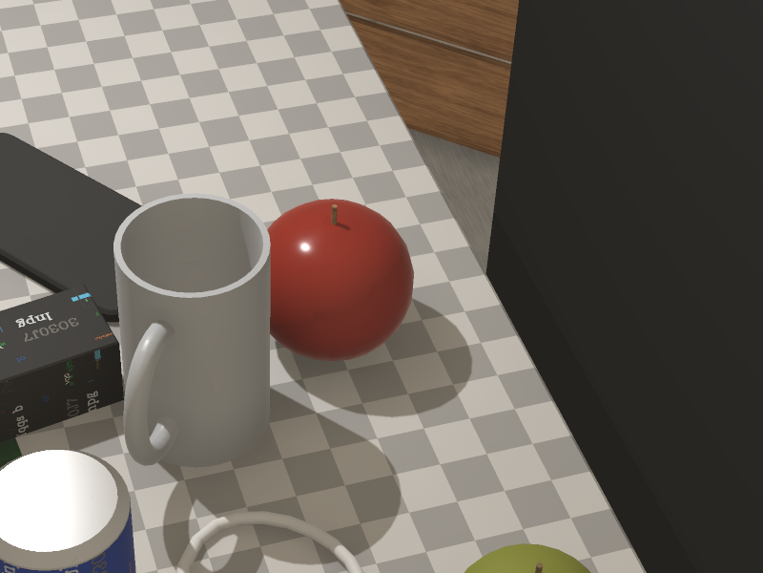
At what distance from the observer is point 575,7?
1164 millimetres

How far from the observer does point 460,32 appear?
1974mm

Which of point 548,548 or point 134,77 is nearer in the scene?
point 548,548

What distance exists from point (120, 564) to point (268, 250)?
179 millimetres

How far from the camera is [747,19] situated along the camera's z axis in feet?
3.09

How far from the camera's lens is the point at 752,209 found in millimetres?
975

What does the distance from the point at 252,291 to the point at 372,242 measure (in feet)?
0.29

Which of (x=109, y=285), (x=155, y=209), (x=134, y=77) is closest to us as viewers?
(x=155, y=209)

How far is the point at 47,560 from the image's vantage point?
0.57 meters

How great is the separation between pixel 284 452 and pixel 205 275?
0.09 metres

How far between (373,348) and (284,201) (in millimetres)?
137

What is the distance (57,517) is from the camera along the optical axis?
585mm

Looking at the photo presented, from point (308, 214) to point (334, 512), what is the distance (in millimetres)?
139

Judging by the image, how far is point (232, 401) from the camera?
75.7 cm

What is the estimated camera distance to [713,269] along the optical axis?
1.04 meters

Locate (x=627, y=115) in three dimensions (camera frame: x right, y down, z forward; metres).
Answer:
(0.159, -0.111, 1.115)

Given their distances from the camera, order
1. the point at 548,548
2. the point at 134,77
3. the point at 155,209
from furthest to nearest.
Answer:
the point at 134,77
the point at 155,209
the point at 548,548

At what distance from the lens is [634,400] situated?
3.904ft

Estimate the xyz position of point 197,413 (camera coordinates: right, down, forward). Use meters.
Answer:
(-0.080, 0.056, 0.755)

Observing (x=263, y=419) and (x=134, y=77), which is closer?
(x=263, y=419)

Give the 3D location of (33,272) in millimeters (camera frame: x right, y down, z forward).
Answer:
(-173, -7, 857)

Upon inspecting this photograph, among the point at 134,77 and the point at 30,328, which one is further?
the point at 134,77

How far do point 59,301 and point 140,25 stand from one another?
11.08 inches
